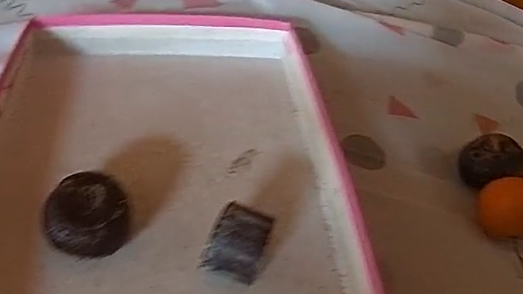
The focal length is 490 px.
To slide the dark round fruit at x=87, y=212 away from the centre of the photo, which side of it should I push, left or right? right
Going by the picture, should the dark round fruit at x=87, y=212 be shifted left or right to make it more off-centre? left
